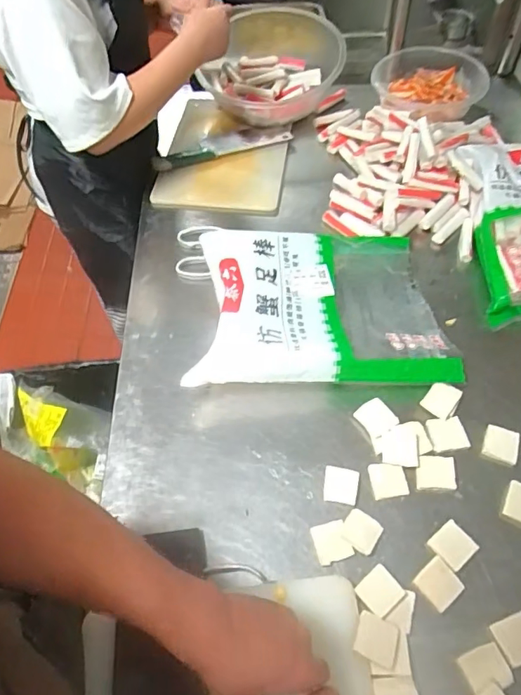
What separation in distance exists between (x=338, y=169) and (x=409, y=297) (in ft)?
1.080

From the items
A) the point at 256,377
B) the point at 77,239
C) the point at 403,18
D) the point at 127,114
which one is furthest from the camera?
the point at 403,18

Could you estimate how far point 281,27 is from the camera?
138.9 cm

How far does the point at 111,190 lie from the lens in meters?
0.951

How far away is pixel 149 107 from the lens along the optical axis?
0.906 m

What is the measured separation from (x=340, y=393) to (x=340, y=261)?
0.777ft

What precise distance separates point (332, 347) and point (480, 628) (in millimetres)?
360

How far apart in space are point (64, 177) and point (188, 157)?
243 millimetres

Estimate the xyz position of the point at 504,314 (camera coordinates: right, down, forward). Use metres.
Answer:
(0.369, -0.049, 0.774)

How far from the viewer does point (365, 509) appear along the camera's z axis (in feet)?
2.050

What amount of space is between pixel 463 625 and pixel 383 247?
0.554 meters

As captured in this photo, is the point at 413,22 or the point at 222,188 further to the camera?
the point at 413,22

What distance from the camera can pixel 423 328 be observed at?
0.750 metres

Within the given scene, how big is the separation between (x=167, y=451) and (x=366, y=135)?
0.722 metres

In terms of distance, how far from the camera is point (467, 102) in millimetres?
1035

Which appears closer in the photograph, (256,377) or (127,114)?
(256,377)

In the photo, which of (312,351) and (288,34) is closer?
(312,351)

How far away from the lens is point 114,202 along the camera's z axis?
0.962 m

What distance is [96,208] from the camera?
38.51 inches

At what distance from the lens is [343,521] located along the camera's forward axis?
24.28 inches

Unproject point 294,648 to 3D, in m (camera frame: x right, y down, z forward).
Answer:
(0.028, 0.247, 0.421)

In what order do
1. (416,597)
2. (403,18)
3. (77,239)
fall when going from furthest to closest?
(403,18) → (77,239) → (416,597)

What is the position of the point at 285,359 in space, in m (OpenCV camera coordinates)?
(0.033, 0.016, 0.674)
